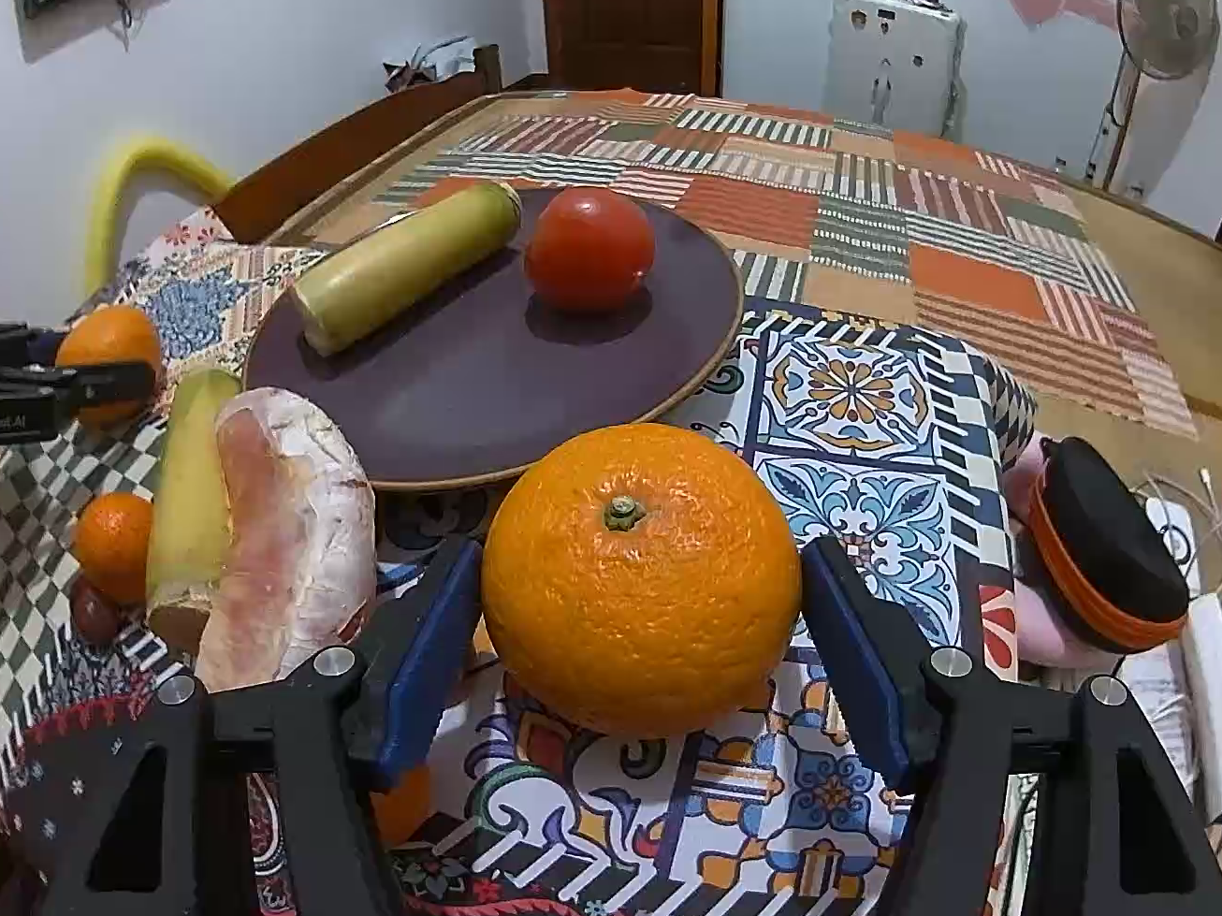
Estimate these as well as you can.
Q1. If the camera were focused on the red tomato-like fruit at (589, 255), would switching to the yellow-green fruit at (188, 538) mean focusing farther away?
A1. no

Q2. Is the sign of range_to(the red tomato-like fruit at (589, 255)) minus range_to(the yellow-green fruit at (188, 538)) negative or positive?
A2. positive

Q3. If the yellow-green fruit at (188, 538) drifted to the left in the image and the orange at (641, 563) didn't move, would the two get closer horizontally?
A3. no

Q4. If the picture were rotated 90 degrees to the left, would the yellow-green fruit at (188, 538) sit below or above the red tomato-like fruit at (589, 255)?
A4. below

